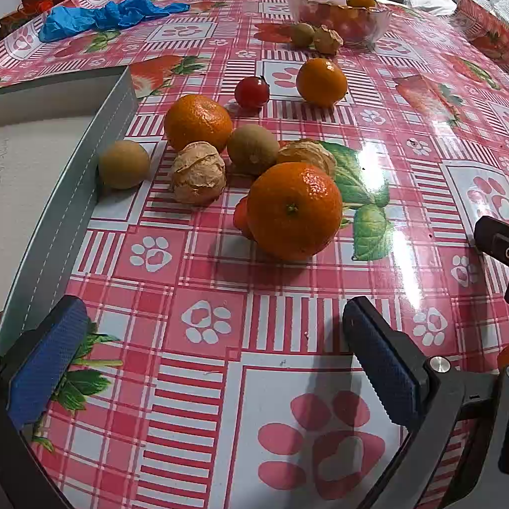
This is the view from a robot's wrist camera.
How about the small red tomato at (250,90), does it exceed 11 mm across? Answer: Yes
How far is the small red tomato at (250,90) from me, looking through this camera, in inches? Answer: 7.5
